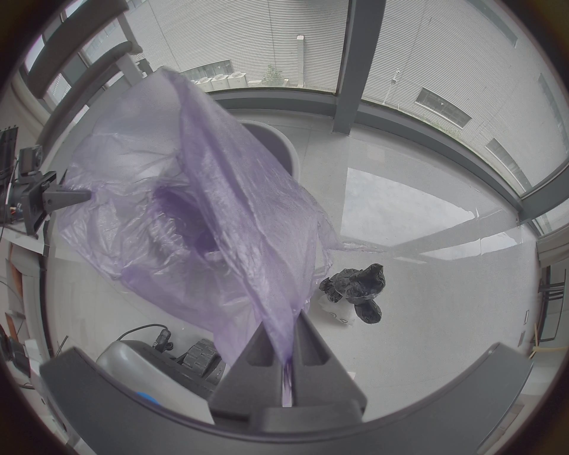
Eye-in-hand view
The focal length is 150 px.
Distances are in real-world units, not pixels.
Q: I'm wondering how far the spot at pixel 303,135 is from the spot at pixel 410,140.
A: 17.9 inches.
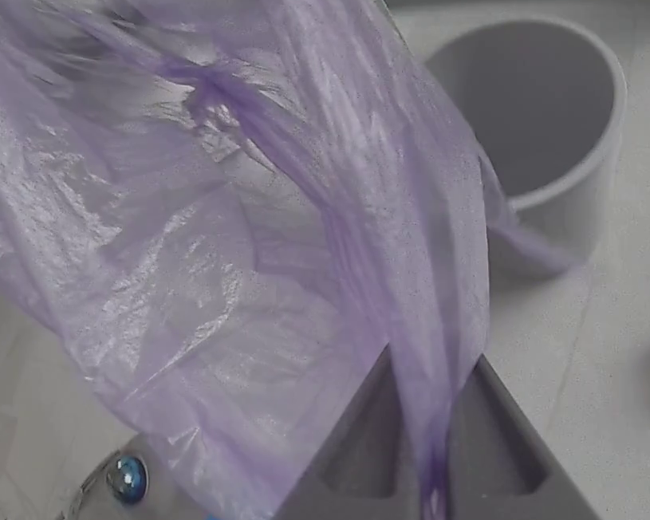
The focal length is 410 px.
Q: I'm wondering how far the spot at pixel 616,360 is from the spot at pixel 622,183.
A: 8.8 inches.
